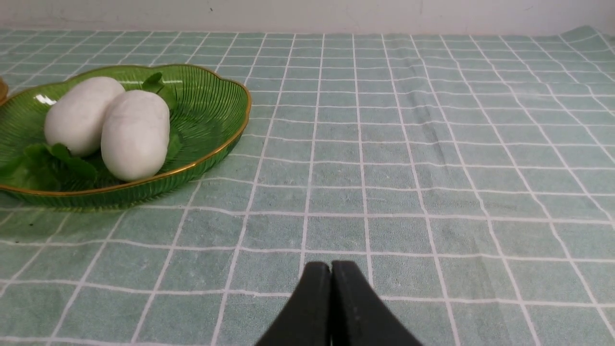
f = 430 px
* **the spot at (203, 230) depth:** 0.335 metres
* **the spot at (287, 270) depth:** 0.303 metres
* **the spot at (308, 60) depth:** 0.630 metres
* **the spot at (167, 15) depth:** 0.739 metres
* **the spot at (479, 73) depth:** 0.580 metres
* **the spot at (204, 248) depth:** 0.321 metres
